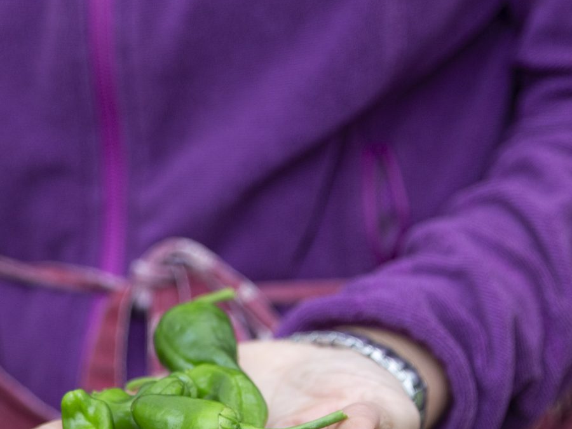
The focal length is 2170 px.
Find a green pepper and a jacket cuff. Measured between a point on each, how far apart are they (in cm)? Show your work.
Green pepper: pixel (208, 426), depth ≈ 82.4 cm
Jacket cuff: pixel (437, 340), depth ≈ 82.4 cm
Gap across the image ≈ 9.3 cm
Depth gap = 82.4 - 82.4 = 0.0 cm
Total distance = sqrt(gap across the image^2 + depth gap^2) = sqrt(9.3^2 + 0.0^2) = 9.3 cm
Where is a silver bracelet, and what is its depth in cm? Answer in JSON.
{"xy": [406, 384], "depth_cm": 81.9}
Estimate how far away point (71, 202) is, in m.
0.968
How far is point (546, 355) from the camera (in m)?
0.856
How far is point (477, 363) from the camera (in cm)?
82.9
